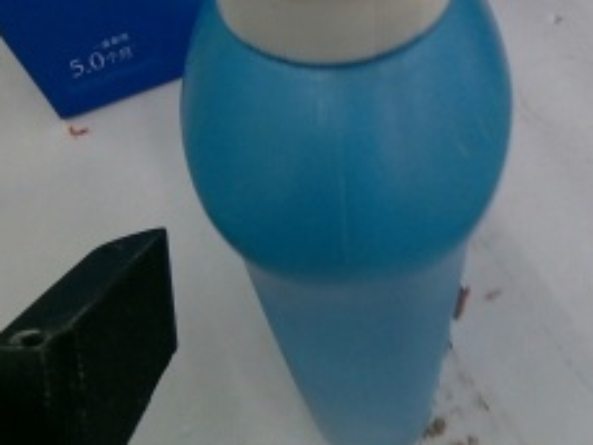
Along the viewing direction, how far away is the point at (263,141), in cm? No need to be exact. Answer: 8cm.
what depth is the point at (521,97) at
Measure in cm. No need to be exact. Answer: 28cm.
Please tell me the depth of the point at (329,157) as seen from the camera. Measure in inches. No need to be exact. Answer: 3in.
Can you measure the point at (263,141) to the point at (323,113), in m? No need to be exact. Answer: 0.01m.
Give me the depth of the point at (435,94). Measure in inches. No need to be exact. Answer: 3in.
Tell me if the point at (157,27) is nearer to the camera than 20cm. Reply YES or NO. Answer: NO.
